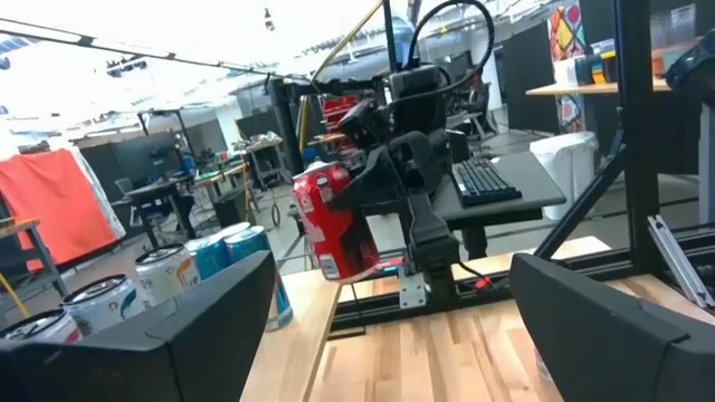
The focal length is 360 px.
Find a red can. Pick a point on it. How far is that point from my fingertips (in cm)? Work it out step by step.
Where the fingertips would meet: pixel (394, 267), depth ≈ 11.0 cm
Red can: pixel (346, 256), depth ≈ 37.6 cm
Forward = object depth − fingertip depth = 37.6 − 11.0 = 26.6 cm
Right of the fingertips ≈ -2.4 cm
Down from the fingertips ≈ 3.5 cm
Straight-line distance = √(forward² + right² + down²) = √(26.6² + (-2.4)² + 3.5²) = 26.9 cm
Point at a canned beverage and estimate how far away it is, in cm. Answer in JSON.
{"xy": [168, 271], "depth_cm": 39.0}
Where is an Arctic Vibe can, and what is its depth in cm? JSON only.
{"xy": [50, 327], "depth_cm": 28.1}
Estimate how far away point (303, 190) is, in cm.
36.5
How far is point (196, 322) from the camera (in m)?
0.065
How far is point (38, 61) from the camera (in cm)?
418.2
